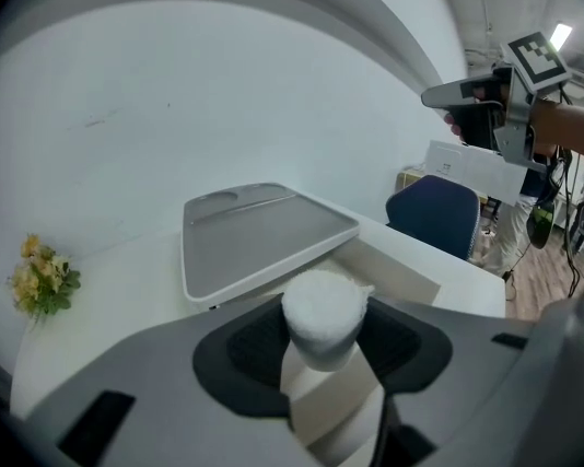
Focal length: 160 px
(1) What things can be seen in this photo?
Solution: Gripper, white object, grey tray, flowers, chair, table, person's arm
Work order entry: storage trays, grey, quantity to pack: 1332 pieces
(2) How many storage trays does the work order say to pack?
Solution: The work order says to pack 1332 pieces.
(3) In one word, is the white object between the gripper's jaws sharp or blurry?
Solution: Blurry
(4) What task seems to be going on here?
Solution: A gripper is holding a small white object over a white table.
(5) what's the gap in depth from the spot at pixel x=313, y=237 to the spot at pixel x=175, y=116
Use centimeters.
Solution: 10.6 cm
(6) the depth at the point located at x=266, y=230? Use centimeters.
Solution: 19.6 cm
